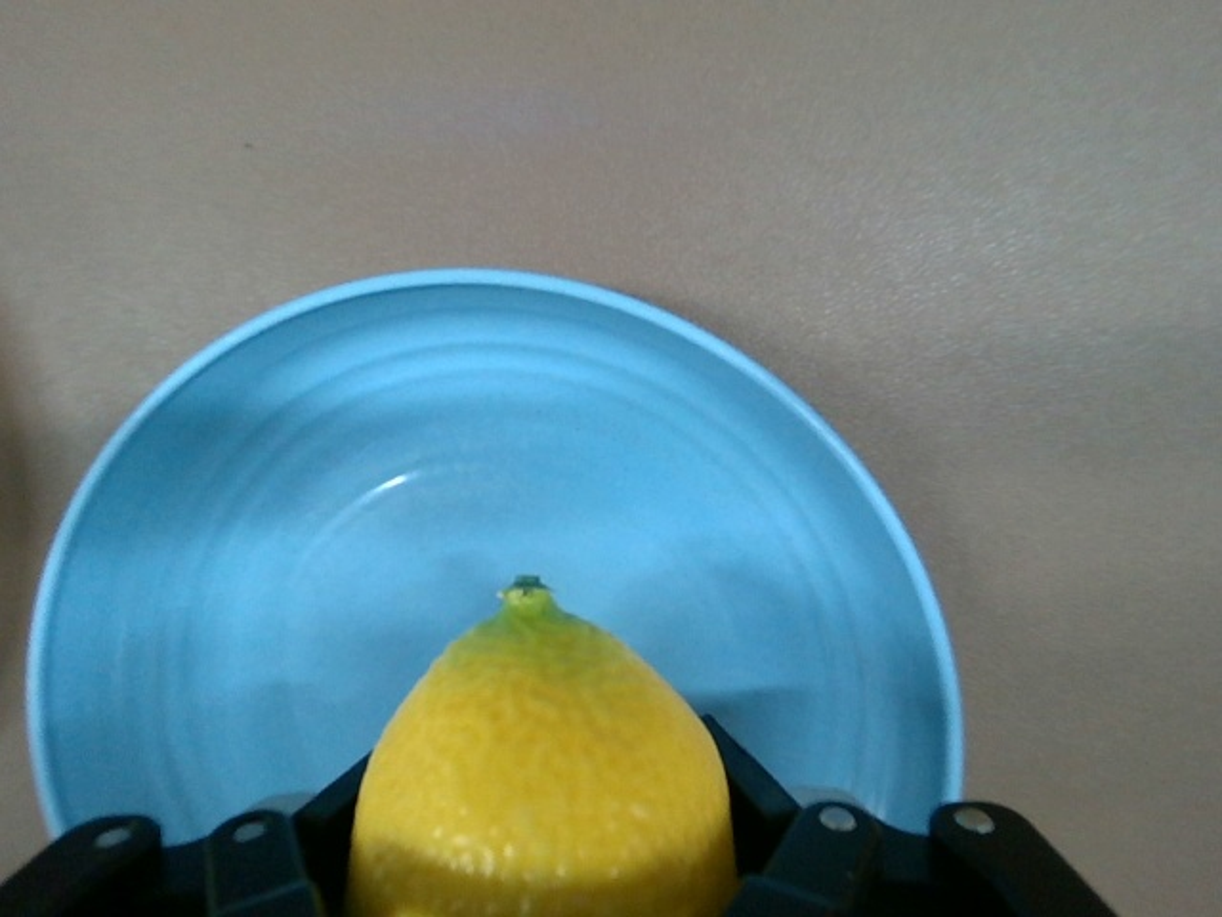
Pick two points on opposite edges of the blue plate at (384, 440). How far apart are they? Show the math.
True span ≈ 18.0 cm
Edge pixels: (48, 560), (913, 547)
Span in the image = √((913 − 48)² + (560 − 547)²) = 865 px
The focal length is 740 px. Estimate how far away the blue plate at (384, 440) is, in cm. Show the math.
Depth = focal length × true span ÷ span in the image = 740 × 18.0 ÷ 865 = 15.4 cm
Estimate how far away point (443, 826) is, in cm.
9.8
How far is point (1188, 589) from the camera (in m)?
0.164
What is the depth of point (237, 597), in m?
0.175
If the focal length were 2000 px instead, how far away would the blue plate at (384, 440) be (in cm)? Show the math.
Depth = focal length × true span ÷ span in the image = 2000 × 18.0 ÷ 865 = 41.6 cm
